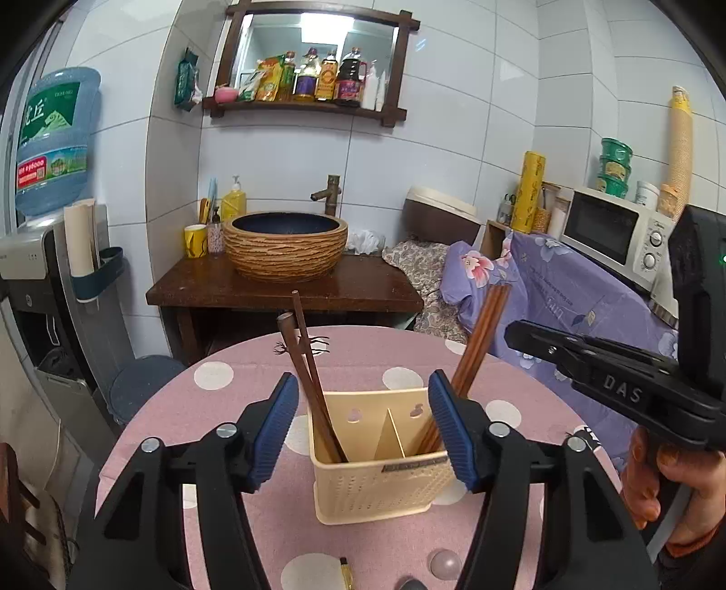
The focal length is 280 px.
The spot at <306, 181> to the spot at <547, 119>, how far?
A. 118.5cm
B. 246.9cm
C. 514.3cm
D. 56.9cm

A.

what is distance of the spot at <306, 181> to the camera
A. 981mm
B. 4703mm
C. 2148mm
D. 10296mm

A.

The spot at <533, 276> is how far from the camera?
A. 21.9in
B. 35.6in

B.

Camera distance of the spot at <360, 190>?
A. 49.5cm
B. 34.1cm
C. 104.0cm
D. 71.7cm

C.

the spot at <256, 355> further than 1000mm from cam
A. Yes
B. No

B.

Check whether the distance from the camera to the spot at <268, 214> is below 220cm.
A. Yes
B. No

A.

